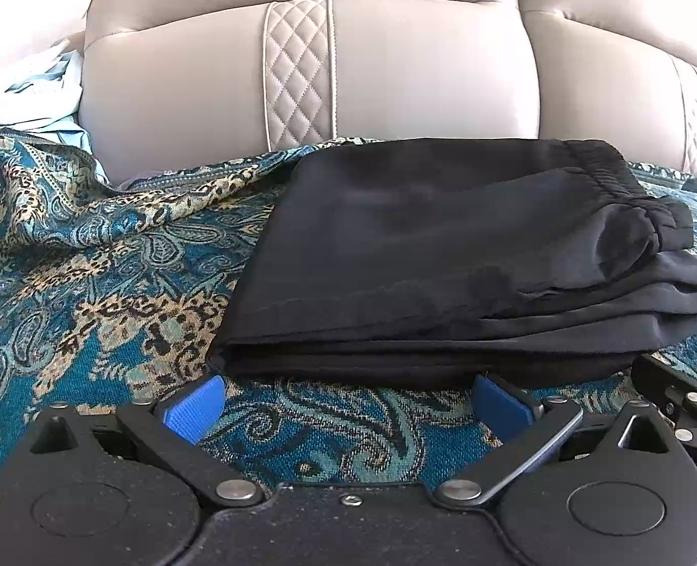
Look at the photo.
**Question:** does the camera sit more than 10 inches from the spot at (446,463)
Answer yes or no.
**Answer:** No

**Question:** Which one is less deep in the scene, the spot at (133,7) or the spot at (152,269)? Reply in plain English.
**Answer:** Of the spot at (133,7) and the spot at (152,269), the lower depth value goes to the spot at (152,269).

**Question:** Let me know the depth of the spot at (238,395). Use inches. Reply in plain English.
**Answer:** The spot at (238,395) sits 6.1 inches from the camera.

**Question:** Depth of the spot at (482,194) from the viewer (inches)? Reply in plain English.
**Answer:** The spot at (482,194) has a depth from the camera of 9.4 inches.

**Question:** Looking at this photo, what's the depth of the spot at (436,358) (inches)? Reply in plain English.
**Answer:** The picture puts the spot at (436,358) at a depth of 6.0 inches.

